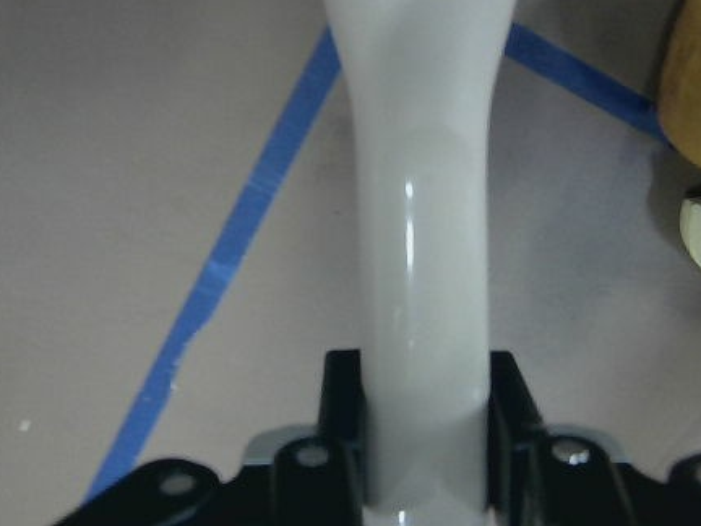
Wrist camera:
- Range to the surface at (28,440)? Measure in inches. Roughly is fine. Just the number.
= 10
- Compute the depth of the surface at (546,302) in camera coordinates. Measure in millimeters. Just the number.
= 267
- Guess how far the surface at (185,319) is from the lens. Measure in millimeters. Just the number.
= 243
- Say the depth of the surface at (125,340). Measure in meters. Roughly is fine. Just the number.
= 0.24
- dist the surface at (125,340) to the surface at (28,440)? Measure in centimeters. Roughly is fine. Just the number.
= 5
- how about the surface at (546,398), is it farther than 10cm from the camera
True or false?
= True
